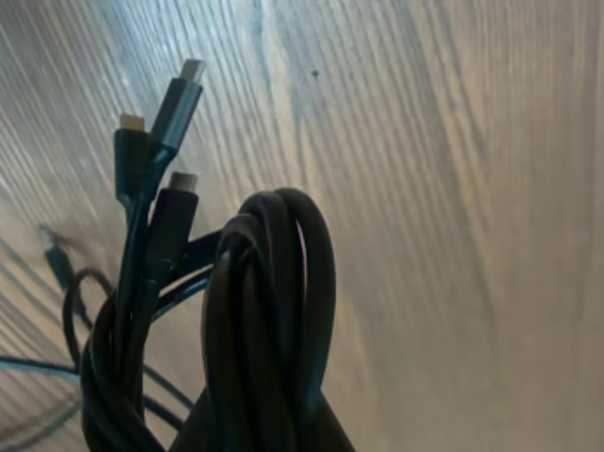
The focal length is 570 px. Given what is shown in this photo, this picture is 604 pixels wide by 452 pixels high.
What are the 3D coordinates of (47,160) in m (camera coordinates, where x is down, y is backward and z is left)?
(-0.033, -0.280, 0.129)

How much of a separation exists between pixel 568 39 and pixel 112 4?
0.287 meters

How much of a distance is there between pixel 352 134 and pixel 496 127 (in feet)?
0.360

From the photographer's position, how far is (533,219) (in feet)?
1.461

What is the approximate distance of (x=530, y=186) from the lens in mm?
425

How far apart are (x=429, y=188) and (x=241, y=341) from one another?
12.75 inches

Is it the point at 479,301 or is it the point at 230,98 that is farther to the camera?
the point at 479,301

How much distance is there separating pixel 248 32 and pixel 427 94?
0.406ft

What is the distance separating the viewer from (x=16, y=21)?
0.246m

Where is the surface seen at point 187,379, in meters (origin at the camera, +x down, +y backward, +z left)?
(0.105, -0.386, 0.079)

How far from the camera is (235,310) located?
84mm

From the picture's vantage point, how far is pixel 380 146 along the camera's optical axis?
35.6 centimetres

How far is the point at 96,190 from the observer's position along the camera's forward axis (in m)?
0.298

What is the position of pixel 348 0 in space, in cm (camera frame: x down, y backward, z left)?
(-12.1, -30.2, -2.5)

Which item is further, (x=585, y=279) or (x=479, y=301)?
(x=585, y=279)

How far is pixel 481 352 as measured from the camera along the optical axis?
0.501 meters

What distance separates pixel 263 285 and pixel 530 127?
1.179 feet

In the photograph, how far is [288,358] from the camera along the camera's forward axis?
8.0cm

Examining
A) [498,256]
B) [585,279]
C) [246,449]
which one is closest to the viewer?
[246,449]

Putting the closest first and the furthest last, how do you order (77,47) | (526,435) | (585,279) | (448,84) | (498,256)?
(77,47)
(448,84)
(498,256)
(585,279)
(526,435)

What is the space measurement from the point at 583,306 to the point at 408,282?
0.686 ft

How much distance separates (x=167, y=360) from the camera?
372 mm
